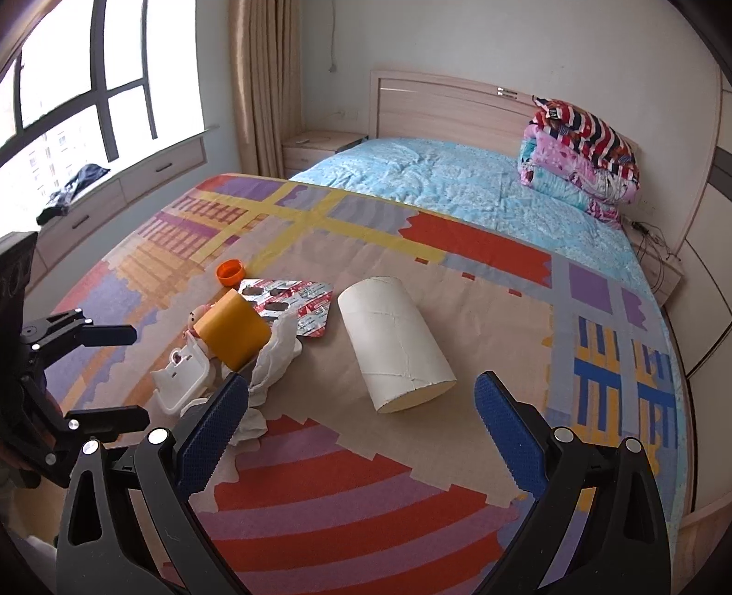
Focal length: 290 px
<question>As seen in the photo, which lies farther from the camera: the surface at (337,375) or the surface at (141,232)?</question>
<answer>The surface at (141,232)</answer>
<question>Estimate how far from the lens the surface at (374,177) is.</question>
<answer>Approx. 1107 mm</answer>
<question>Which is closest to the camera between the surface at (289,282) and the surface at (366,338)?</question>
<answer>The surface at (366,338)</answer>
